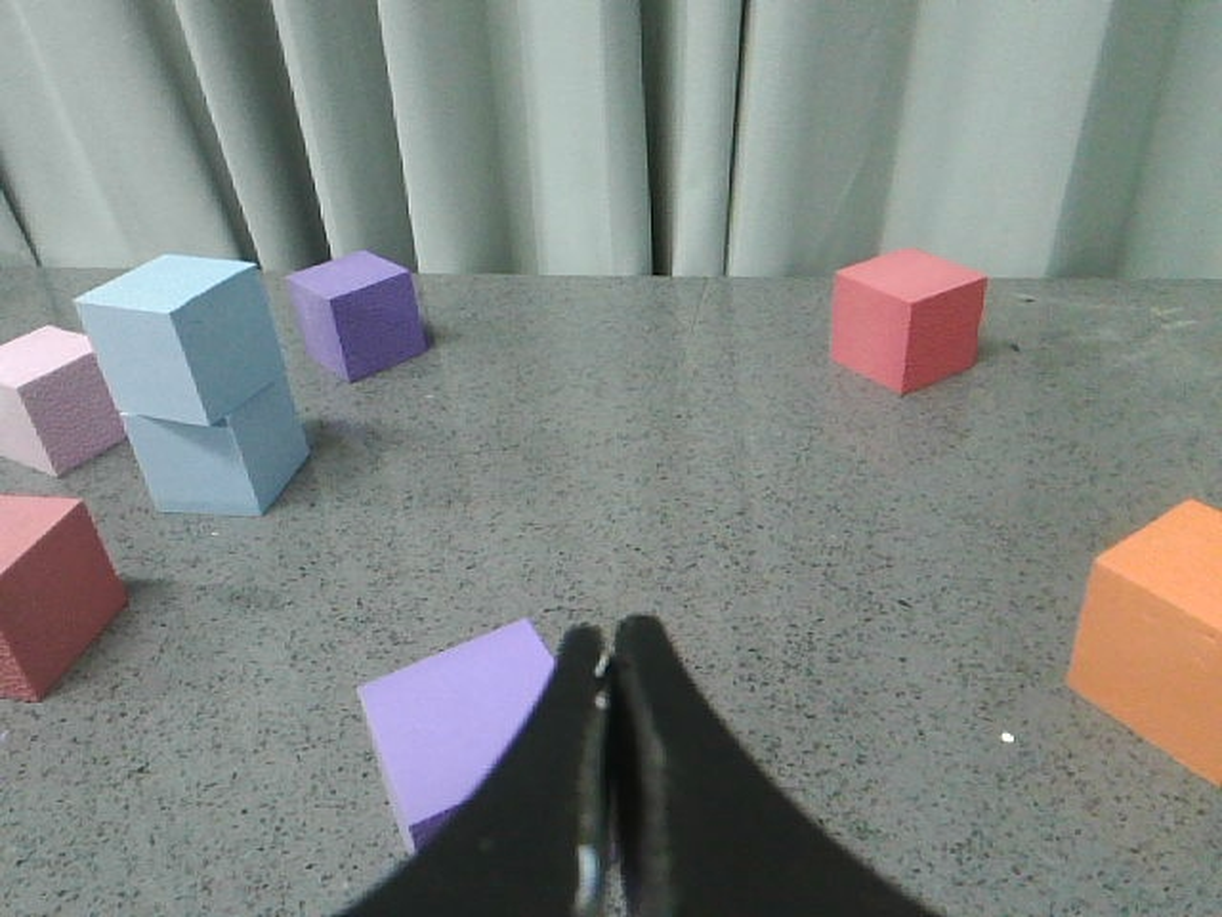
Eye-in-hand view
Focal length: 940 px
To fit around the purple cube near (358, 314), the fingers should spread 83 millimeters.
